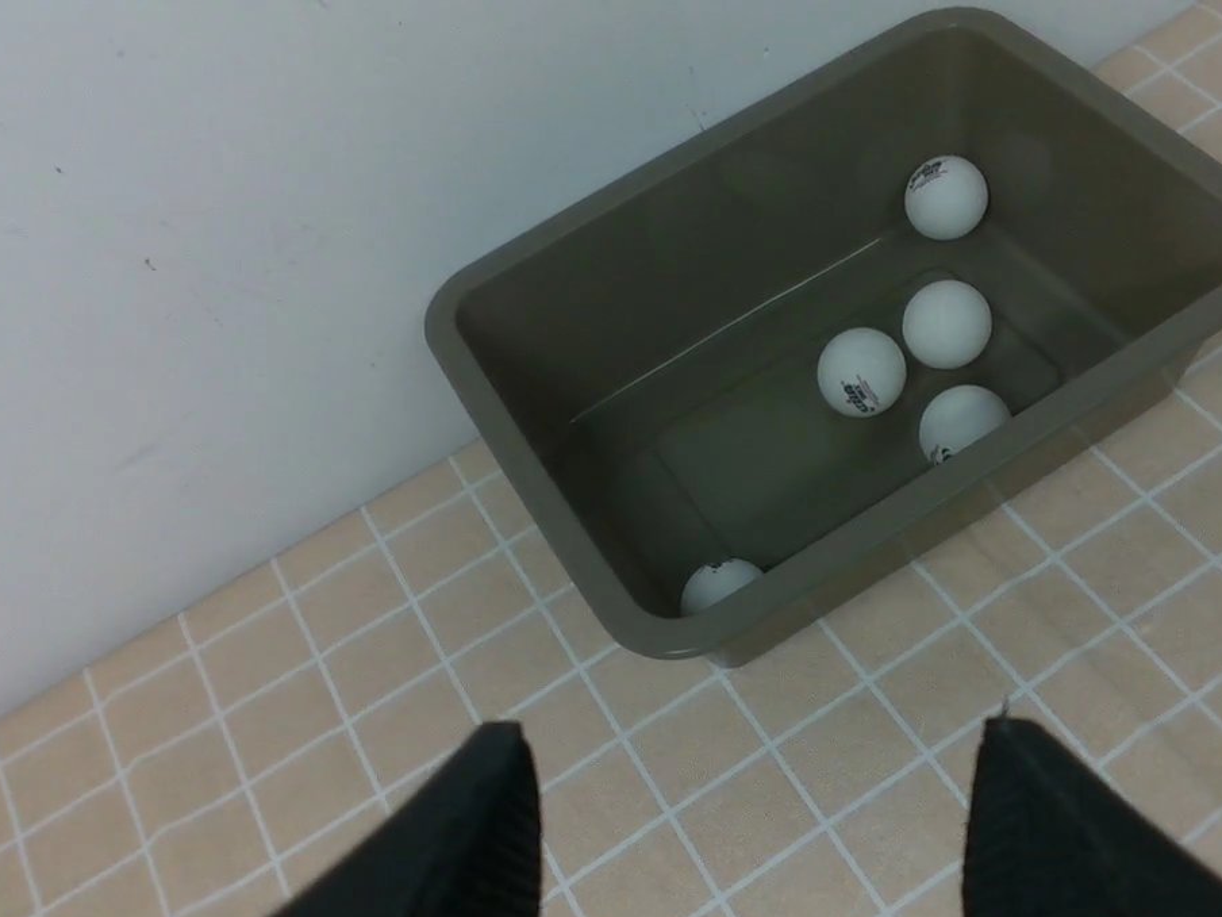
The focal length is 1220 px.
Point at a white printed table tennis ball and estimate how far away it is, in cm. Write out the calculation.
Location: (945, 187)
Edge pixels: (946, 156), (946, 240)
Size in the image = 240 − 156 = 84 px
Real size ≈ 4.0 cm
Depth = focal length × real size / size in the image = 1220 × 4.0 / 84 = 58.1 cm
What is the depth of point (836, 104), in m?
0.568
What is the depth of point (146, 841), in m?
0.515
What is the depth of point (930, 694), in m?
0.487
